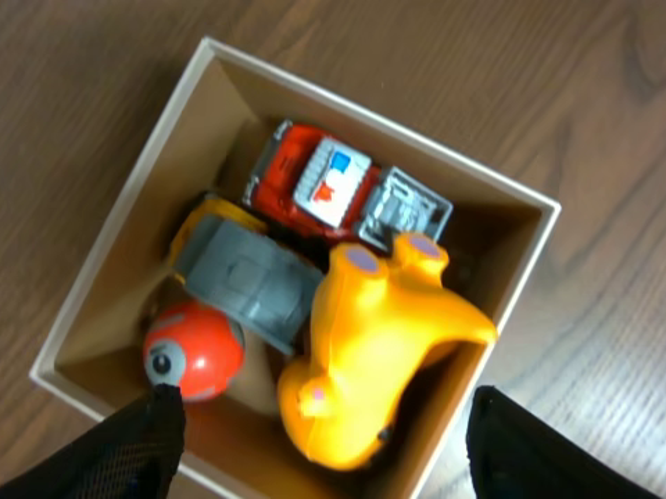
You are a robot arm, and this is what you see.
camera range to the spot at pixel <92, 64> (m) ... 0.32
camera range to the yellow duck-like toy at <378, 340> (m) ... 0.19
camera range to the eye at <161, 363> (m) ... 0.23
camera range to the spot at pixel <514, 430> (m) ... 0.07
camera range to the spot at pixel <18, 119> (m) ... 0.32
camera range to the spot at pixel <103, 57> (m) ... 0.32
